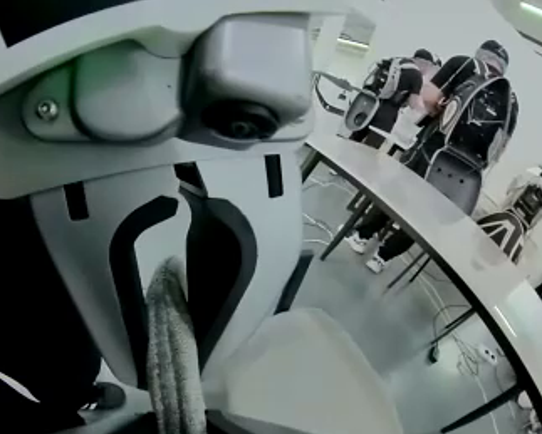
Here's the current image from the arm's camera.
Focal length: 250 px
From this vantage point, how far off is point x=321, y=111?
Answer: 4.07 meters
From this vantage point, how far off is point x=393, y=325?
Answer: 1.51 meters
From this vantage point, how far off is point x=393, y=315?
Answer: 1.59 meters
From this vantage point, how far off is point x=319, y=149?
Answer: 0.79 meters
